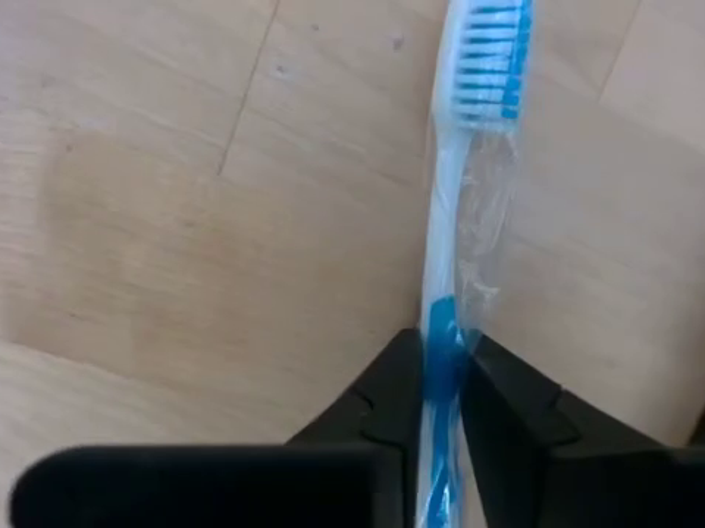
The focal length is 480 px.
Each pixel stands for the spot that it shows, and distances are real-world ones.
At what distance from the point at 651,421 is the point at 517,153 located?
7.6cm

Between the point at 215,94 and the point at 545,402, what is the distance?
8.2 centimetres

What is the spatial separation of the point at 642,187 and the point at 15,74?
0.131 m

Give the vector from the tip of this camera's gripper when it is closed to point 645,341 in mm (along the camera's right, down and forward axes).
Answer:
(51, 0, 2)

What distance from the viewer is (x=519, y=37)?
0.093 m

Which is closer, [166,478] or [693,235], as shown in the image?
[166,478]

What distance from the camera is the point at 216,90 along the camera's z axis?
97 millimetres

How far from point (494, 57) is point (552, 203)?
0.034m

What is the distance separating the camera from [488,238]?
104 mm

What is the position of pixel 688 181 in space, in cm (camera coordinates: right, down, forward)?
(7.8, -1.9, 10.4)

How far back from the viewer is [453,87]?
95mm

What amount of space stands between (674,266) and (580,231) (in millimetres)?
26

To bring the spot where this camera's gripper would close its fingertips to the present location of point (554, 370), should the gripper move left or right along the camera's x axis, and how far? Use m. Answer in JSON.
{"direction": "right", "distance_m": 0.028}

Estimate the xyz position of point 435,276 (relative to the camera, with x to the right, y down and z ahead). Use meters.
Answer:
(0.018, 0.003, 0.100)

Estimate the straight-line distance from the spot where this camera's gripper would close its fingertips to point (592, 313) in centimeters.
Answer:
3.8

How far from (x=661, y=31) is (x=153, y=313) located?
0.411ft

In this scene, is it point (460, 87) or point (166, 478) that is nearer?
point (166, 478)

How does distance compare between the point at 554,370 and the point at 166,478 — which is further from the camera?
the point at 554,370

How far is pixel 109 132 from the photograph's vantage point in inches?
3.81

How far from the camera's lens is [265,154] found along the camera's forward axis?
0.325 feet

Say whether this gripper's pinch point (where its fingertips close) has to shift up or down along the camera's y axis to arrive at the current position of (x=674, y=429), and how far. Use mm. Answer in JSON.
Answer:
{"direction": "down", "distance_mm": 23}

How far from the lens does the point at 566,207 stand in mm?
104

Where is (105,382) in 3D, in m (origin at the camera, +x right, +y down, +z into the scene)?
(-0.052, 0.025, 0.104)

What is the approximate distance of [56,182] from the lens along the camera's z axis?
98 millimetres

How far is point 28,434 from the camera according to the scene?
0.346ft
